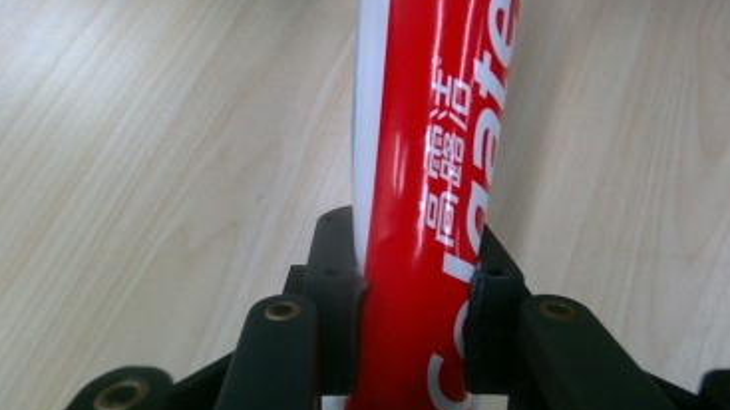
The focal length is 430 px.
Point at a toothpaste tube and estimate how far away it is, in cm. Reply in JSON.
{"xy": [436, 20], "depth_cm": 7.5}
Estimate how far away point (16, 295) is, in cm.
18.9
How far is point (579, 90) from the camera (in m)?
0.183
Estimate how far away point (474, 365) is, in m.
0.080
